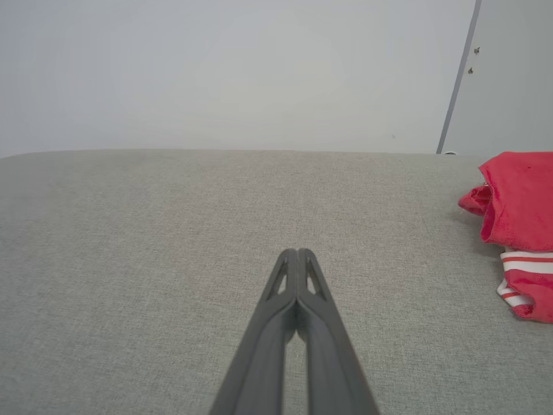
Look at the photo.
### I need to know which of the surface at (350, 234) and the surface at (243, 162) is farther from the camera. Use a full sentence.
Of the surface at (350, 234) and the surface at (243, 162), the one sitting further away is the surface at (243, 162).

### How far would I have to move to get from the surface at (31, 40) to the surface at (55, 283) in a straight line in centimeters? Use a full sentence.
The straight-line distance between the surface at (31, 40) and the surface at (55, 283) is 68.4 cm.

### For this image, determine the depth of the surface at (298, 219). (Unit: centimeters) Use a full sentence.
The surface at (298, 219) sits 30.0 cm from the camera.

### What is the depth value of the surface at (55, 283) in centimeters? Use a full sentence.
Seen from the camera, the surface at (55, 283) lies at a depth of 26.4 cm.

